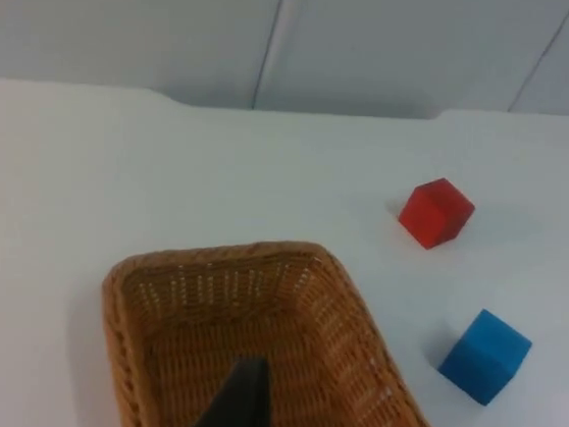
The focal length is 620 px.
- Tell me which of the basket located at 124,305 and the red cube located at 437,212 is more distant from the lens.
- the red cube
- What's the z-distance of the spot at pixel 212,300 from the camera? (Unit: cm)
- ~50.7 centimetres
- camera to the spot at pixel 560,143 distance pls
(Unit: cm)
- ~91.9 centimetres
